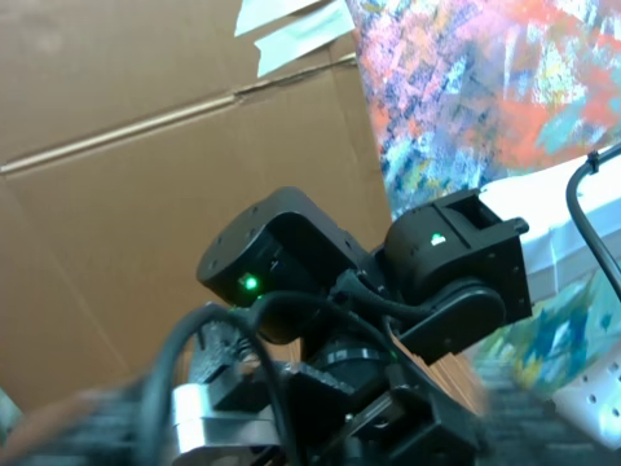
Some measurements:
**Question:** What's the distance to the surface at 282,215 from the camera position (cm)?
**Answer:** About 21.6 centimeters.

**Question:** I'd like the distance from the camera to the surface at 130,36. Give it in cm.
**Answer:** 65.2 centimeters from the camera.

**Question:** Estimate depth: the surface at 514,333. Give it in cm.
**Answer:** Approximately 110.5 centimeters.

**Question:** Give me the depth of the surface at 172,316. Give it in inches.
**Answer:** 33.2 inches.

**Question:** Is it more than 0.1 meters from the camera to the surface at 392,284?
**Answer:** yep

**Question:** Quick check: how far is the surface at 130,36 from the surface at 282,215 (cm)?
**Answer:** 58.2 centimeters or so.

